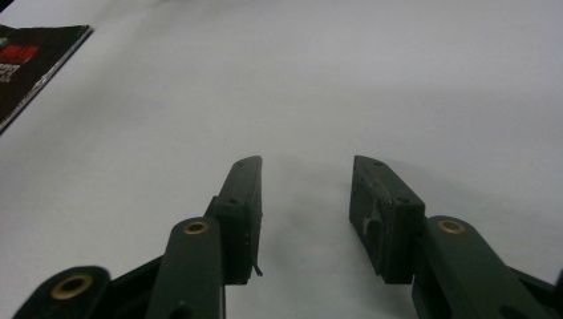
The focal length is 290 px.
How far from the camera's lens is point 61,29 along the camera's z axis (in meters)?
0.307

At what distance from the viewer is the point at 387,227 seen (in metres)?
0.071

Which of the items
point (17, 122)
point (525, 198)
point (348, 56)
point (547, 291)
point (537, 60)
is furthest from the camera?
point (17, 122)

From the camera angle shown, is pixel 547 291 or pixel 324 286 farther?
pixel 324 286

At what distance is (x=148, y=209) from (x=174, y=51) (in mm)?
128

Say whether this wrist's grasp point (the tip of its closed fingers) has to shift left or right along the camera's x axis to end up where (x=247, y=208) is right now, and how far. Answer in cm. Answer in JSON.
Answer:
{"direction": "left", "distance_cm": 1.7}

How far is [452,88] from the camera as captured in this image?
0.126m

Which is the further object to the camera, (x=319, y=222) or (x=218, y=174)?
(x=218, y=174)

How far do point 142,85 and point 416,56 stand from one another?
179 millimetres

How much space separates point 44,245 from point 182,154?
0.093 metres

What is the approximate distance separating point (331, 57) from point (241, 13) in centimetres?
9.3

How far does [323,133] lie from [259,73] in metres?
0.062

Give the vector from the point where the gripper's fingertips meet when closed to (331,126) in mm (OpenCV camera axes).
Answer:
(15, -24, 25)

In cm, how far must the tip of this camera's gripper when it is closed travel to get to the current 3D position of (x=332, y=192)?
1.6

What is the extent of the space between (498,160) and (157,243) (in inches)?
5.55

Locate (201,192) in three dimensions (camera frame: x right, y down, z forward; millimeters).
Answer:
(-39, 15, 141)

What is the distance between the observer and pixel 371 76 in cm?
14.4

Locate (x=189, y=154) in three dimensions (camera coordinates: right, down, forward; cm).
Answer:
(-5.0, -0.3, 15.9)

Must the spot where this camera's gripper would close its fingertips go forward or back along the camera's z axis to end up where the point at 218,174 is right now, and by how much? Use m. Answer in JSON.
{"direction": "forward", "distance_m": 0.032}

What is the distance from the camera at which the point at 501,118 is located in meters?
0.113

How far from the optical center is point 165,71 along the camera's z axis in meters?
0.208

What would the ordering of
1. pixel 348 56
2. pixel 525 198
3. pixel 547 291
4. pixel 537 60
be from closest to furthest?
pixel 547 291 → pixel 525 198 → pixel 537 60 → pixel 348 56

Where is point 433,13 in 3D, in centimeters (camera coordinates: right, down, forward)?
(8.1, -7.8, 15.1)

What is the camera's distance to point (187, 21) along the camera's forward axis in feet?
0.762

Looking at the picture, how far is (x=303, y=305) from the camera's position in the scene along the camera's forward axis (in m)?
0.103

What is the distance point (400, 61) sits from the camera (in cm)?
14.3

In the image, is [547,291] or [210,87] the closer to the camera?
[547,291]
